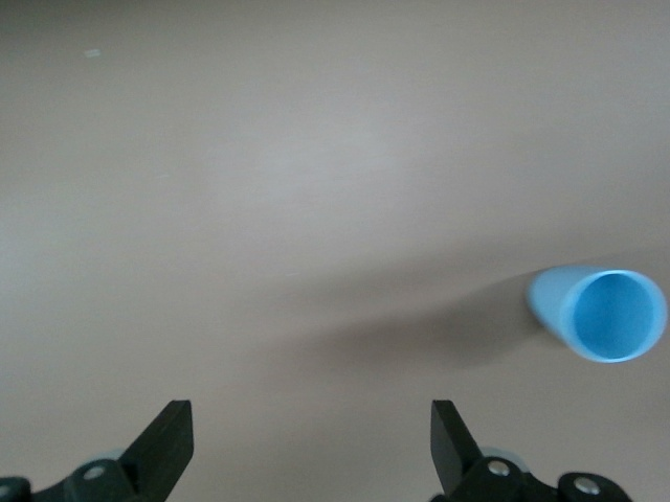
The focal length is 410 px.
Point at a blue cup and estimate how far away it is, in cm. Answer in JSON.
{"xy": [608, 313], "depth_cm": 38.6}
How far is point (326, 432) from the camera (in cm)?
44.8
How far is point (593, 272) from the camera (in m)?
0.34
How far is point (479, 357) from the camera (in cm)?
43.3
